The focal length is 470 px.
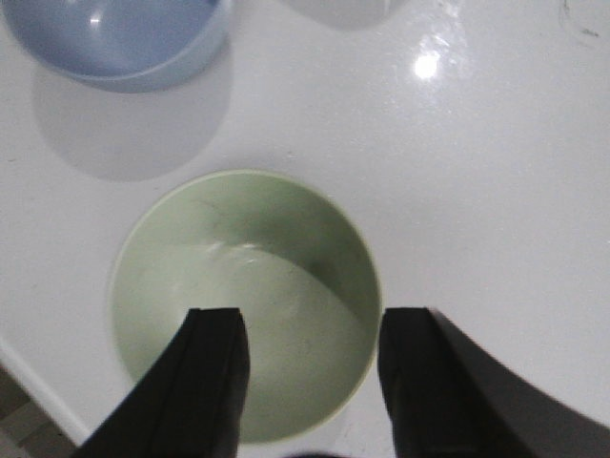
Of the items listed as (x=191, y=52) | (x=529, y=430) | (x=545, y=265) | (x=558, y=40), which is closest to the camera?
(x=529, y=430)

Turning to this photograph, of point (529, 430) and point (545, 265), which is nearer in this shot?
point (529, 430)

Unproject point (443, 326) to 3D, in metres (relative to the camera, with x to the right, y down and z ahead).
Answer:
(0.030, 0.023, 0.098)

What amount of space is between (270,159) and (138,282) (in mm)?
111

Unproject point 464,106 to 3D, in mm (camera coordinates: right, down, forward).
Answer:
(103, -70, 298)

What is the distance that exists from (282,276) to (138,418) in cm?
20.5

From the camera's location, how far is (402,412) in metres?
0.09

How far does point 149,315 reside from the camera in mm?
248

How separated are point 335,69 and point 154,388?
26.2 centimetres

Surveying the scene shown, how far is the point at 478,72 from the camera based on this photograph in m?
0.30

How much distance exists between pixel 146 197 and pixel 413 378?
0.25m

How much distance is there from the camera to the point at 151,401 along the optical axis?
0.08 m

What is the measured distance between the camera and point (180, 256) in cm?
26.4

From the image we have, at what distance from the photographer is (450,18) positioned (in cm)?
30.9

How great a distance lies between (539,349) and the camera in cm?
26.9

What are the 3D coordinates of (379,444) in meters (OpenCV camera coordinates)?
(0.044, 0.127, 0.265)

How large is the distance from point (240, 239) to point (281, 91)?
0.332 feet

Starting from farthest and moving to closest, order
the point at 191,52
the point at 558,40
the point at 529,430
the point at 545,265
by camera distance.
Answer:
the point at 558,40 → the point at 545,265 → the point at 191,52 → the point at 529,430

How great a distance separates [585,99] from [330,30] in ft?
0.55

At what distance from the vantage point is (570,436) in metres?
0.07

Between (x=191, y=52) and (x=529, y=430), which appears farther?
(x=191, y=52)

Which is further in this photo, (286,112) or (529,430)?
(286,112)

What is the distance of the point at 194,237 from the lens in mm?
265
